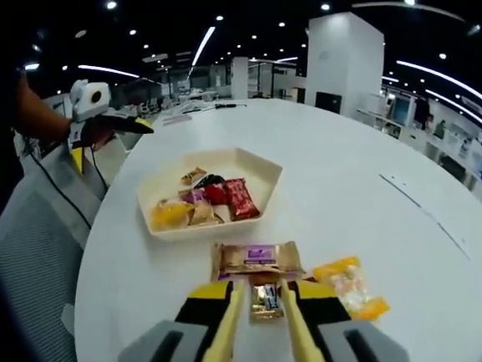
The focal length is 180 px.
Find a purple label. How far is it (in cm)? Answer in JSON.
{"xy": [259, 254], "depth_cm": 15.5}
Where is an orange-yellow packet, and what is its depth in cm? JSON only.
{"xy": [342, 275], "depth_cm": 13.8}
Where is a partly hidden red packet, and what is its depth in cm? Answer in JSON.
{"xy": [242, 208], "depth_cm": 20.5}
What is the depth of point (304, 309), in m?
0.073
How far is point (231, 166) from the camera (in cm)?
31.4
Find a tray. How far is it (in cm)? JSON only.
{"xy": [230, 163], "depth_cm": 32.1}
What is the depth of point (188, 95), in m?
4.230
